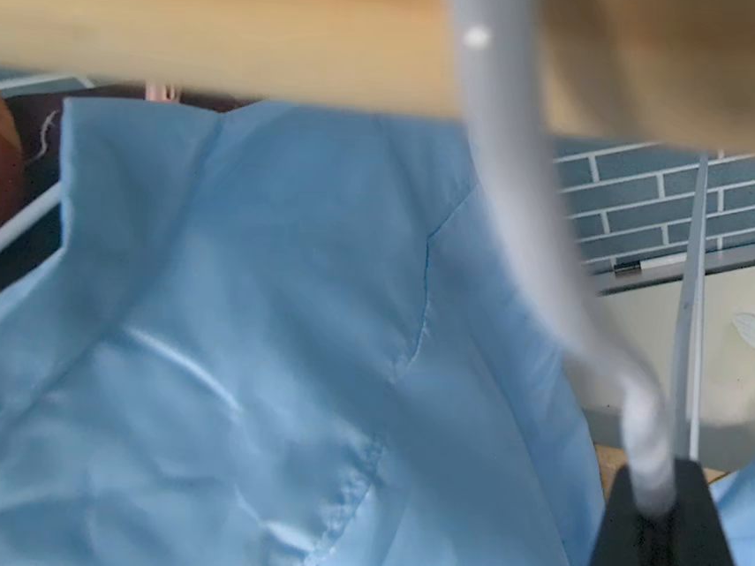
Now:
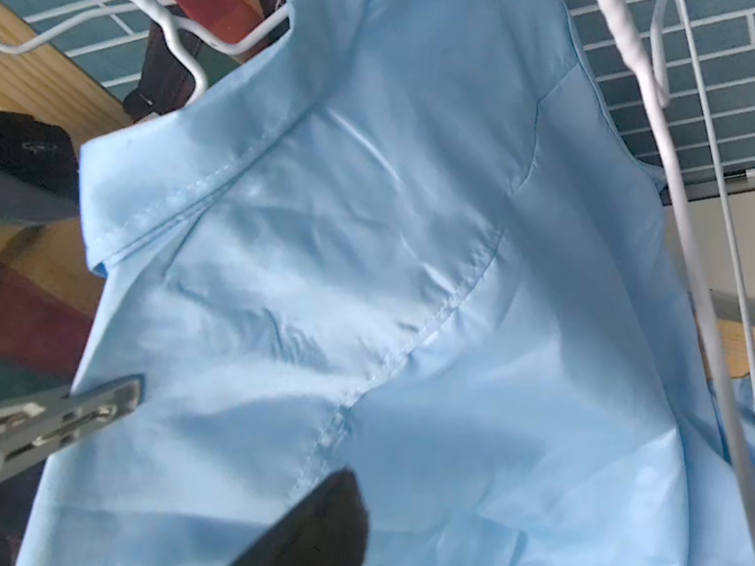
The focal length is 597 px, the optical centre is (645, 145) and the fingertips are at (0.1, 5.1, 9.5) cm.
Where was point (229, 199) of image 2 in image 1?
out of view
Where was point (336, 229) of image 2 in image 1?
[129, 507]
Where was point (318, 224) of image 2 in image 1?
[97, 509]
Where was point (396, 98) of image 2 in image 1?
[239, 286]
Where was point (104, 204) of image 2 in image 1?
out of view
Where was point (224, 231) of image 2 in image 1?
out of view
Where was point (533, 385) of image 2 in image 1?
out of view
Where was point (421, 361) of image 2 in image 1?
out of view
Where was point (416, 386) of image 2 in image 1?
out of view
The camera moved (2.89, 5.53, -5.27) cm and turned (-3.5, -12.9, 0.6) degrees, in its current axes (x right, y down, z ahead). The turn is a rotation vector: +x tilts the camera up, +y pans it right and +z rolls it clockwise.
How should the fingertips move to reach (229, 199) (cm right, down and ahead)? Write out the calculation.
In image 1: out of view, so can't triangulate
Estimated depth ≈ 23.2 cm
Right of the camera ≈ -16.2 cm
Down from the camera ≈ 1.9 cm
From the fingertips = (right, down, depth) - fingertips = (-16.2, 1.9, 23.2) - (0.1, 5.1, 9.5) = (-16.3, -3.2, 13.7) cm
Would closing now pinch that exact spot? no
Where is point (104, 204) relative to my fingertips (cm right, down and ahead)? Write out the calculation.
In image 1: out of view, so can't triangulate
Estimated depth ≈ 20.3 cm
Right of the camera ≈ -18.5 cm
Down from the camera ≈ 1.8 cm
From the fingertips = (right, down, depth) - fingertips = (-18.5, 1.8, 20.3) - (0.1, 5.1, 9.5) = (-18.6, -3.3, 10.8) cm
Would closing now pinch that exact spot? no
